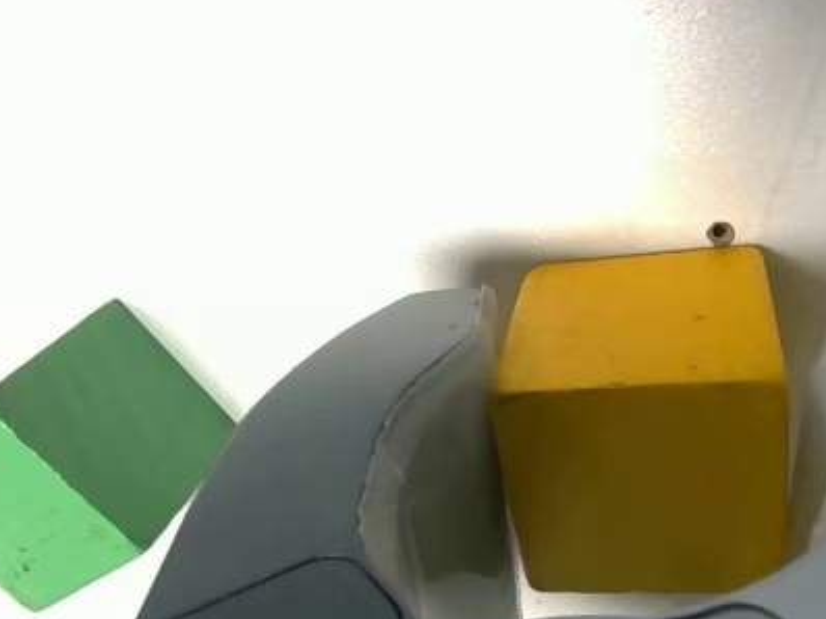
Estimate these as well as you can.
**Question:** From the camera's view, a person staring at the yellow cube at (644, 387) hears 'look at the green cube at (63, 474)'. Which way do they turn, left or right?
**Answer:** left

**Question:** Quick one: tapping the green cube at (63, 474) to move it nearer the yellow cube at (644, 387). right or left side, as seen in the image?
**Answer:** left

